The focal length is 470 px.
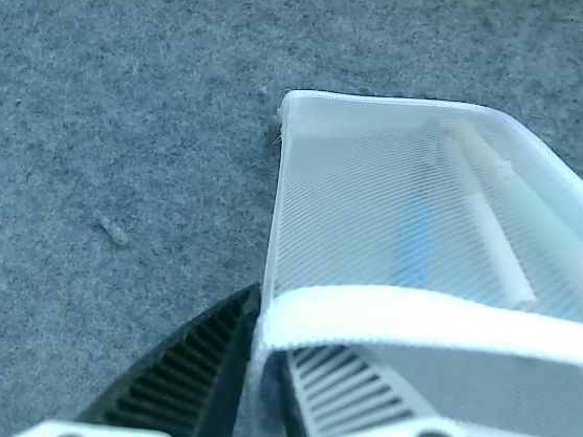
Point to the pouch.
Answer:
(411,214)

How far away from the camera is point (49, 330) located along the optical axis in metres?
0.278

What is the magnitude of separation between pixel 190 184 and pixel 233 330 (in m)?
0.181

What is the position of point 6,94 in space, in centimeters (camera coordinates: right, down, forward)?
(-18.9, -8.2, 31.1)

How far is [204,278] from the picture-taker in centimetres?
27.3

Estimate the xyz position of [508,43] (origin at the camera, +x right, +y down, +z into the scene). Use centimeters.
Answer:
(12.3, -10.0, 27.7)

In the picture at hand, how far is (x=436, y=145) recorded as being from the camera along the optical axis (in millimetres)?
259

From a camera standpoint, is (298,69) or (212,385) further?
(298,69)

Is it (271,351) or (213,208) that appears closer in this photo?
(271,351)

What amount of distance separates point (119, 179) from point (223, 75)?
9.1 cm

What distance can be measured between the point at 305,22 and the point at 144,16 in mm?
106

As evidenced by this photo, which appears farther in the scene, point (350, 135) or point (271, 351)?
point (350, 135)

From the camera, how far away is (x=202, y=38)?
0.302 metres

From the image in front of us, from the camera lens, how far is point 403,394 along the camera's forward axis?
8.9cm

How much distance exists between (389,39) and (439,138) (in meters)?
0.072

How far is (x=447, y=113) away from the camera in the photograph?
26.2 cm

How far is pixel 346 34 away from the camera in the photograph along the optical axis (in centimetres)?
29.0

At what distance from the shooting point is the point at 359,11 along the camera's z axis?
0.292 meters
